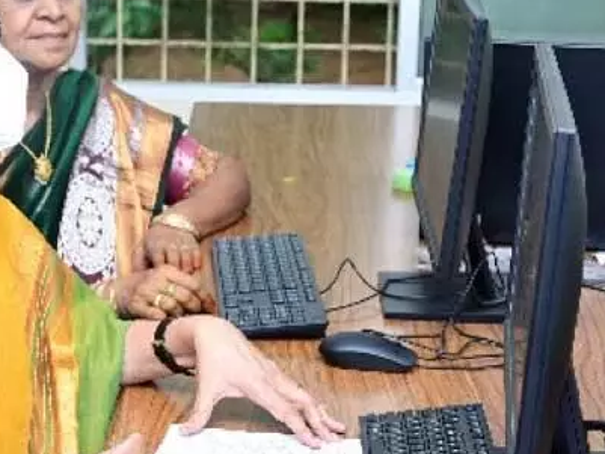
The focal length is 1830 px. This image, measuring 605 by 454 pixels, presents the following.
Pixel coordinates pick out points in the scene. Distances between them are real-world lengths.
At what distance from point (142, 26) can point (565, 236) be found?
8.73 ft

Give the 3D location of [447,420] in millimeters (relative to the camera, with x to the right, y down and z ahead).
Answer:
(148, 198, 1899)

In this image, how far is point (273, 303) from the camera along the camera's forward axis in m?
2.33

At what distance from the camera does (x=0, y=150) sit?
186cm

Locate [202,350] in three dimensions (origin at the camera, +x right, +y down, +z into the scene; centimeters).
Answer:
(-11, 13, 198)

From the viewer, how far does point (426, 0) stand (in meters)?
3.96

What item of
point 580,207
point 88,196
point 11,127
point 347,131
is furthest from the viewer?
point 347,131

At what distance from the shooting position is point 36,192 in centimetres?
268

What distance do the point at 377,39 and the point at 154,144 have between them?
4.43ft

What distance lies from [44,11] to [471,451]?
1.18 meters

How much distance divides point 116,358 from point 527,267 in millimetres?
613

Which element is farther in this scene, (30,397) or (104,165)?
(104,165)

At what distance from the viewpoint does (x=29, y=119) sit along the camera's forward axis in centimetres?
269

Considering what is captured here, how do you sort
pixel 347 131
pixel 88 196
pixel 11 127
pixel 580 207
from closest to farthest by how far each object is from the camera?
pixel 580 207
pixel 11 127
pixel 88 196
pixel 347 131

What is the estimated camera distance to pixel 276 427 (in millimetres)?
1945

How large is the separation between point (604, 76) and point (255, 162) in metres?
1.02

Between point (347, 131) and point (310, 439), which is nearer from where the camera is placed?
point (310, 439)

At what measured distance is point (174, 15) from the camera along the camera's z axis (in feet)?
13.2

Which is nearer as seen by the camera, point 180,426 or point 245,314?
point 180,426

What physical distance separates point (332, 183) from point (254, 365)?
117 centimetres

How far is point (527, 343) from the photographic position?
1542 mm

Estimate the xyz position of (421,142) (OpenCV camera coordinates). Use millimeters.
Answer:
(162, -115, 2538)

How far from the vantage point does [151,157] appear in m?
2.79
